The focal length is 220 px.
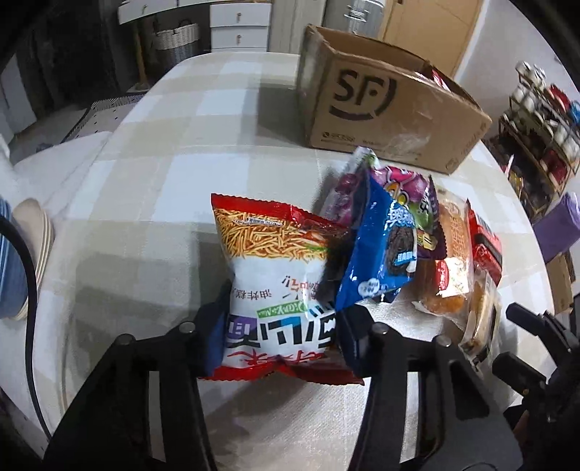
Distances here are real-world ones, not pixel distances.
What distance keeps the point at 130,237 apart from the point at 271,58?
46.4cm

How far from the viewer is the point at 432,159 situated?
21.5cm

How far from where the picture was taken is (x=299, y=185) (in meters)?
0.191

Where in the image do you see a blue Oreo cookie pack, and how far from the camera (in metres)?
[381, 257], 0.090 metres

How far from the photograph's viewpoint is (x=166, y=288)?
0.437ft

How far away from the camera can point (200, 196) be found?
6.90 inches

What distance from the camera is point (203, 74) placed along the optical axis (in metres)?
0.322

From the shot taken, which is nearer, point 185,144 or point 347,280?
point 347,280

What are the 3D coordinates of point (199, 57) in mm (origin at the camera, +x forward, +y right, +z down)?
(390, -204, -409)

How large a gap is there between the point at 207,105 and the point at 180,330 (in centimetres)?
28.1

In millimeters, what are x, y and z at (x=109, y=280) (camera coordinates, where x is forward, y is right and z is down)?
(127, -133, 40)

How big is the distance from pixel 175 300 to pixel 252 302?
0.079 meters

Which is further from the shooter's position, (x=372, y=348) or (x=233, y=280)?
(x=233, y=280)

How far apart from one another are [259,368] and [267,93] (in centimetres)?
32.7

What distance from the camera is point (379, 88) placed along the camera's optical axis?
151mm

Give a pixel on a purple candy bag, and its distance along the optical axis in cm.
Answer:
(410,188), 15.5 cm

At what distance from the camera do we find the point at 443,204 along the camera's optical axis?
0.523 ft

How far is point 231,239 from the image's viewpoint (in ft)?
0.309

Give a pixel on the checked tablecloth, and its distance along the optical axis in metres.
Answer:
[174, 174], 0.186 metres

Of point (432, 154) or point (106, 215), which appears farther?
point (432, 154)
